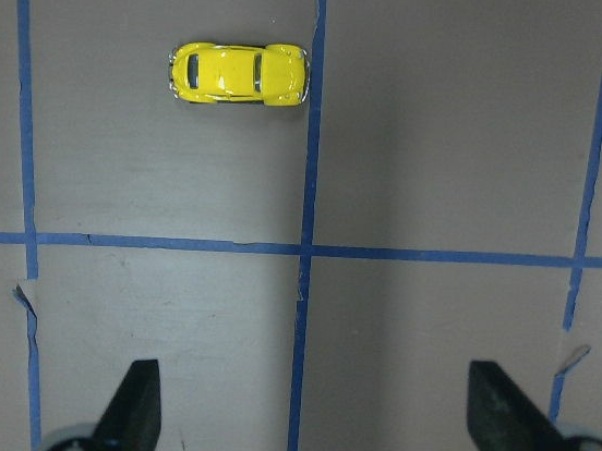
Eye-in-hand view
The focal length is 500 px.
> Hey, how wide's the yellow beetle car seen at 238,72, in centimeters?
4.2
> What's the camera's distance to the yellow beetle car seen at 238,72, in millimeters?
386
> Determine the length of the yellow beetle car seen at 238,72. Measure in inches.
4.3
